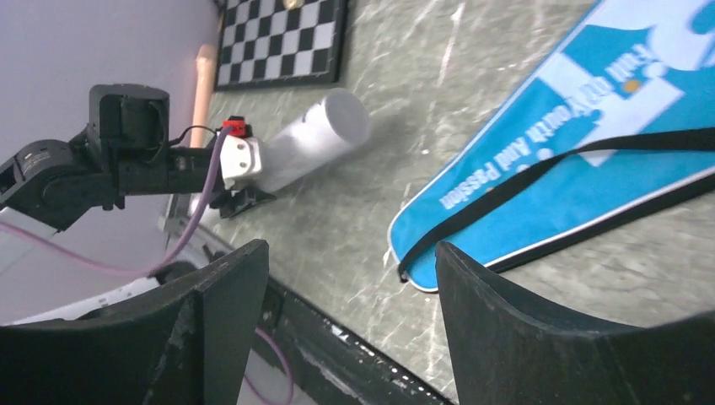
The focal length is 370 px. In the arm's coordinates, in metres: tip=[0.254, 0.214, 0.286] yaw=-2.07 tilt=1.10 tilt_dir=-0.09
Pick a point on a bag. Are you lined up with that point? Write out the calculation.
Bag: at (589, 155)
Going straight down, the gripper lands at: (526, 239)
Offset right in the image ≈ 0.057 m
Offset up in the image ≈ 0.075 m
Image right, in the arm's axes = (cos(yaw), sin(yaw)) = (cos(-2.07), sin(-2.07)) = (-0.479, -0.878)
Image up, in the arm's axes = (-sin(yaw), cos(yaw)) = (0.878, -0.479)
Move = offset right × image right + offset up × image up = 0.057 × (-0.479, -0.878) + 0.075 × (0.878, -0.479) = (0.039, -0.086) m
Target = tip + move = (0.254, 0.214) + (0.039, -0.086) = (0.293, 0.128) m
Distance to move = √(0.039² + (-0.086)²) = 0.094 m
Lined up (within 0.02 m)? 0.094 ≥ 0.02, so no
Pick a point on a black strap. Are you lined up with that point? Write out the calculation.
Black strap: at (693, 139)
Going straight down, the gripper lands at: (526, 239)
Offset right in the image ≈ 0.127 m
Offset up in the image ≈ 0.078 m
Image right, in the arm's axes = (cos(yaw), sin(yaw)) = (cos(-2.07), sin(-2.07)) = (-0.479, -0.878)
Image up, in the arm's axes = (-sin(yaw), cos(yaw)) = (0.878, -0.479)
Move = offset right × image right + offset up × image up = 0.127 × (-0.479, -0.878) + 0.078 × (0.878, -0.479) = (0.008, -0.149) m
Target = tip + move = (0.254, 0.214) + (0.008, -0.149) = (0.262, 0.065) m
Distance to move = √(0.008² + (-0.149)²) = 0.149 m
Lined up (within 0.02 m)? 0.149 ≥ 0.02, so no
